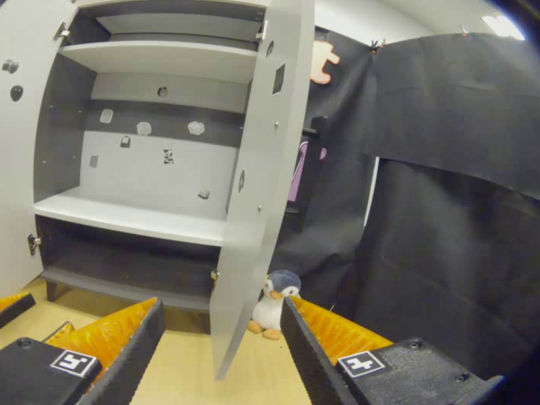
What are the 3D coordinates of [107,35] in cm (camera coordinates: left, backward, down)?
(46.7, -47.4, -62.1)

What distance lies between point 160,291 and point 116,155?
468mm

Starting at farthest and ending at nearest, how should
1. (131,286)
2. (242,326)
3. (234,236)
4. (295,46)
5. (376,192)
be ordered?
1. (376,192)
2. (131,286)
3. (234,236)
4. (242,326)
5. (295,46)

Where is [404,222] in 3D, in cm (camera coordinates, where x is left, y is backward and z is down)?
(-54.3, -87.4, 8.2)

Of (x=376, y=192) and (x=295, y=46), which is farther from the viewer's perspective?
(x=376, y=192)

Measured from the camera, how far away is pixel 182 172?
0.669 metres

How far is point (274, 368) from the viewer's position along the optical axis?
1.814 ft

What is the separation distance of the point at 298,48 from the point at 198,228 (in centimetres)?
47.2

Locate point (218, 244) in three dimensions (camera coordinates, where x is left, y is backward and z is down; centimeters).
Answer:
(10.8, -50.6, 10.1)

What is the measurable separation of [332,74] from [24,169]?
1.193 metres

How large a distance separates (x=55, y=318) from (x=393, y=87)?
1589 mm

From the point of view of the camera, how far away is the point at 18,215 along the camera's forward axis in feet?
1.023

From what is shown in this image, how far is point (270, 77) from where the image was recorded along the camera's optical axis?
0.985 ft

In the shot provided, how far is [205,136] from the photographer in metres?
0.658

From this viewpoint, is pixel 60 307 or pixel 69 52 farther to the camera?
pixel 60 307

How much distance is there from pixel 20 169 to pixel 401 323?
136.9cm

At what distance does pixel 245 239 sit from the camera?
0.318 metres

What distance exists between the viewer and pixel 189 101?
0.620 meters

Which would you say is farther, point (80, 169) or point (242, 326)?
point (80, 169)

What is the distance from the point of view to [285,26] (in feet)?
0.798

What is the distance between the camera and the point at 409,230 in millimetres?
858

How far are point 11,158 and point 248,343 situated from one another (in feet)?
2.691

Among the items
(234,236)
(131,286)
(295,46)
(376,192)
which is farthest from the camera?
(376,192)
